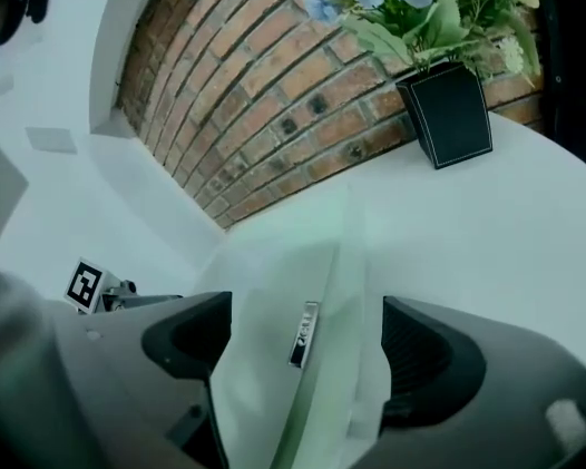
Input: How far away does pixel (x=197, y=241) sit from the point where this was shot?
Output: ~611 mm.
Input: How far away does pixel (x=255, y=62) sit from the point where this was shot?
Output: ~222 mm.
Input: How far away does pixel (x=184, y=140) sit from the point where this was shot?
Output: ~410 mm.
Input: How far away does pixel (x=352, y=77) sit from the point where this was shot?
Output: ~200 mm.
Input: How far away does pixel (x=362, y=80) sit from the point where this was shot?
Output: ~199 mm.
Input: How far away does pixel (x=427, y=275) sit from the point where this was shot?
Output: ~116 mm.
